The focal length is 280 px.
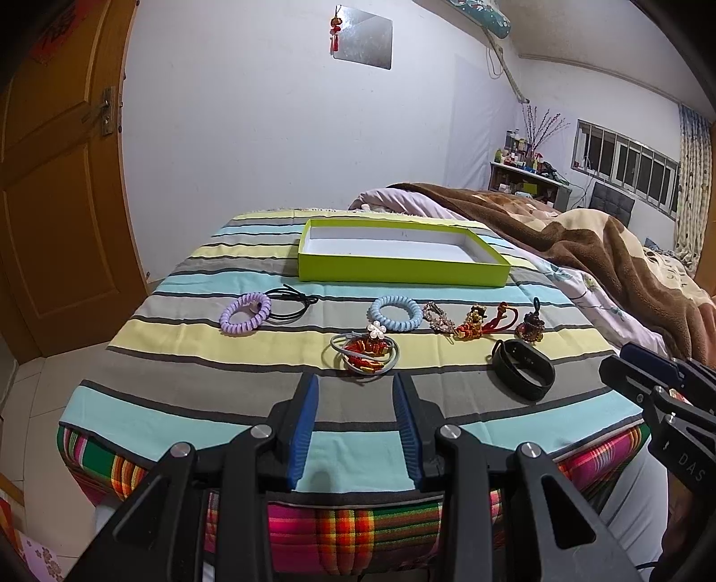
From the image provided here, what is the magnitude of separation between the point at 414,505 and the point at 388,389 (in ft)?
0.294

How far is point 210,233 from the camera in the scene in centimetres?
121.8

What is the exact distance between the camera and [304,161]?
1.288 m

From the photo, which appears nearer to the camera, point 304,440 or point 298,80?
point 304,440

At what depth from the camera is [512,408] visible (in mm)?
178

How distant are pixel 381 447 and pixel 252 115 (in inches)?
55.45

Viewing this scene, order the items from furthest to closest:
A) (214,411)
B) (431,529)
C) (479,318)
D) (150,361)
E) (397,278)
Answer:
(397,278) → (479,318) → (150,361) → (214,411) → (431,529)

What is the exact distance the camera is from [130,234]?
727 mm

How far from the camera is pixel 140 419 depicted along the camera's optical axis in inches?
5.64

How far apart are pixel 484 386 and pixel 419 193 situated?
0.755 m

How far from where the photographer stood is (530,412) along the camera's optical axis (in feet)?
0.569

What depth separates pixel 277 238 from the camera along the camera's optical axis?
0.435 m

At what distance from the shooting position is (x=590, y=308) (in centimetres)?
44.8

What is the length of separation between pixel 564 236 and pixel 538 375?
72.0 centimetres

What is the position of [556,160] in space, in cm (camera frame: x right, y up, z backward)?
(194.3, 141.0, -181.9)

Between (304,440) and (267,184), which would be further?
(267,184)

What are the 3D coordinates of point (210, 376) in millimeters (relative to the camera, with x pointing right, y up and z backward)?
(-111, -54, -190)

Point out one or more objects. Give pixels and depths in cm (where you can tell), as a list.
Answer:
- empty lime-green tray [403,269]: 31.7 cm
- red-gold charm [477,319]: 26.8 cm
- black wristband [524,375]
- white flower [376,331]: 23.0 cm
- dark beaded charm [529,323]: 25.2 cm
- blue coil band [396,312]
